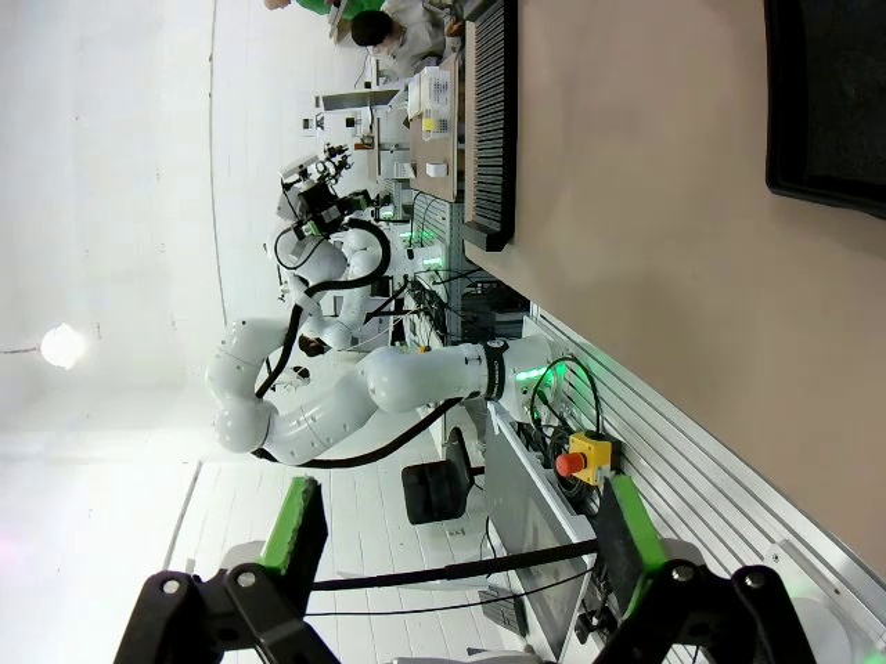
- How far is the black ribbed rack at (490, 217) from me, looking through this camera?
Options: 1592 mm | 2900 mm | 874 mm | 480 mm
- 874 mm
